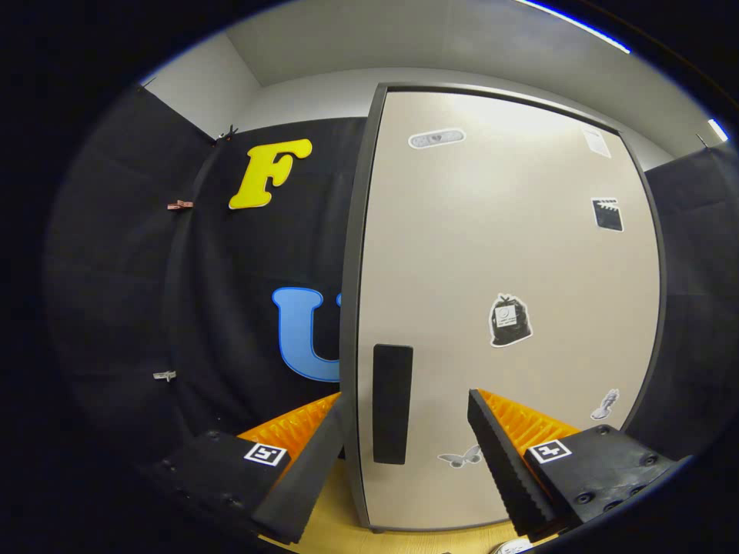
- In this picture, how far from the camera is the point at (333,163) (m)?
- Approx. 0.76 m
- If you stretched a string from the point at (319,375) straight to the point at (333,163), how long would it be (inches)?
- Approx. 30 in
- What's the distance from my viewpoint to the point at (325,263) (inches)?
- Approx. 28 in
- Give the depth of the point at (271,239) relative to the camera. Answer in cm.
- Approx. 74 cm
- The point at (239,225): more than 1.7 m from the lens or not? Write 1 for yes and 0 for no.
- 0
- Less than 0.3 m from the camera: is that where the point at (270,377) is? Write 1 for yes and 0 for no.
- 0
